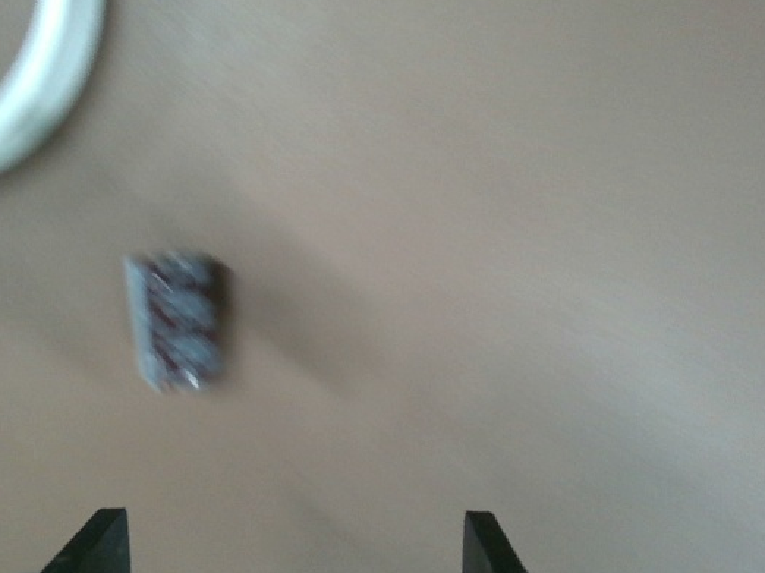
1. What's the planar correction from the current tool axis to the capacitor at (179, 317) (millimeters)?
It's 46 mm to the left and 62 mm up in the gripper's frame.
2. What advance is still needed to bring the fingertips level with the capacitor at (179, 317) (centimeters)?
The capacitor at (179, 317): 5.2 cm.
